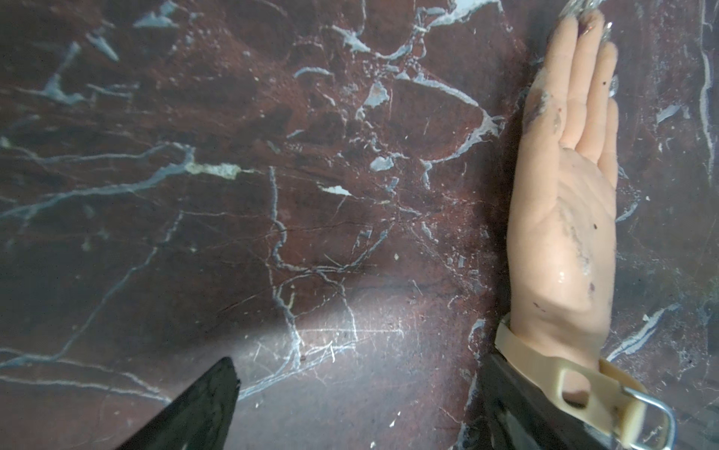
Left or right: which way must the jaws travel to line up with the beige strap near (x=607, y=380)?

right

